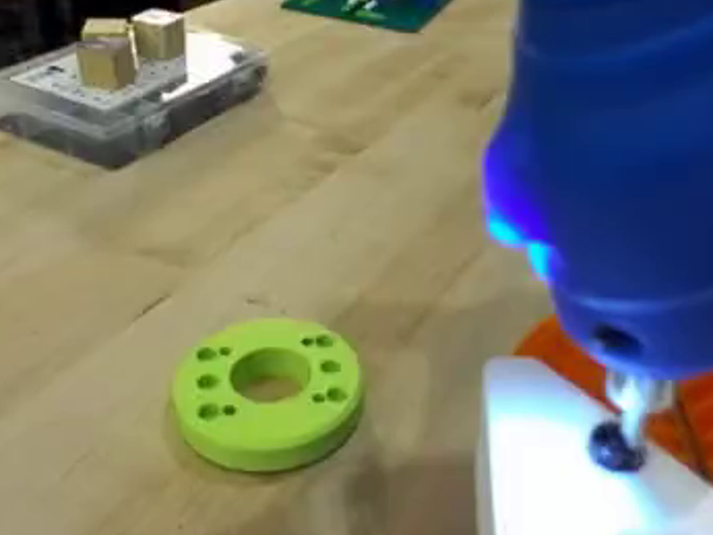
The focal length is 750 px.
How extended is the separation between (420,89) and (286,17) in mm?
222

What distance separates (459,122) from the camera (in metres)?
0.65

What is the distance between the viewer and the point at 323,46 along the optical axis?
77.6 cm

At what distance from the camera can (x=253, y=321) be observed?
40.2 cm

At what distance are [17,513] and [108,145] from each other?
29.0 centimetres

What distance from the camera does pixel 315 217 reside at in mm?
520

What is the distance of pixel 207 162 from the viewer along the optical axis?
57.5cm

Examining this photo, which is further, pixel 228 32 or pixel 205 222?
pixel 228 32

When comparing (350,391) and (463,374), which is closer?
(350,391)

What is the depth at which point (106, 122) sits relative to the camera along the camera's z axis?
0.56 metres

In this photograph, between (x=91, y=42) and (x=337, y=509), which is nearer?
(x=337, y=509)

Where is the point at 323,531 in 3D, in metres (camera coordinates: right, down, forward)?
(-0.013, 0.112, 0.324)

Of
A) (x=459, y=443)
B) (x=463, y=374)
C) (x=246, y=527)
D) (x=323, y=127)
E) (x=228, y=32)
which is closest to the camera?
(x=246, y=527)

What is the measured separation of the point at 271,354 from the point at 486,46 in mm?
531

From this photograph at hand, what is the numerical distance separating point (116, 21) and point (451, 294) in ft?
1.18

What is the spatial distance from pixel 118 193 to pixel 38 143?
9.8 cm

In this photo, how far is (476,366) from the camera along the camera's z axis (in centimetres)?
40.4

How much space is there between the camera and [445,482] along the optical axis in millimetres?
344

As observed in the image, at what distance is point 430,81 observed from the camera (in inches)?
28.12

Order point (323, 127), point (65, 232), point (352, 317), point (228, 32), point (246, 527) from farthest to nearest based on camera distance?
point (228, 32)
point (323, 127)
point (65, 232)
point (352, 317)
point (246, 527)

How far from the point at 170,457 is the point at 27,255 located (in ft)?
0.62

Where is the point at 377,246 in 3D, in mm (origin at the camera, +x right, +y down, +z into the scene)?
(14, -14, 494)

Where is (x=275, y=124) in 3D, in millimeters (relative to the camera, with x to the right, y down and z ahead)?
(-64, -117, 630)
